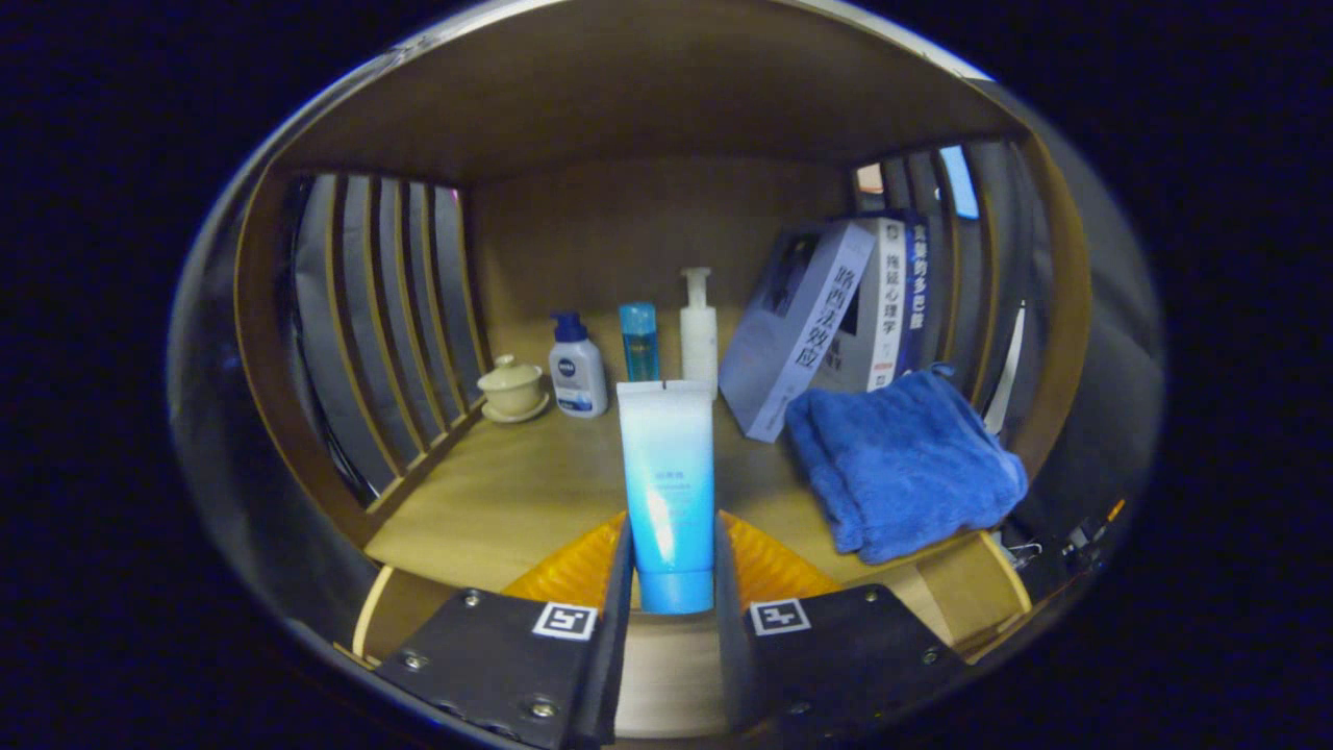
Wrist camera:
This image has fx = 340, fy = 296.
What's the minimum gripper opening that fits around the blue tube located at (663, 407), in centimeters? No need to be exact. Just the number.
3
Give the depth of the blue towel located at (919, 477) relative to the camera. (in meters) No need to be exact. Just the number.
0.17
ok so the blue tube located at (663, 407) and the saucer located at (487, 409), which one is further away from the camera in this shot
saucer
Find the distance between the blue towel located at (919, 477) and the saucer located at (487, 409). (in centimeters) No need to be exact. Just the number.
44
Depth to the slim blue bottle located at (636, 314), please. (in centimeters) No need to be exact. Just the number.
35
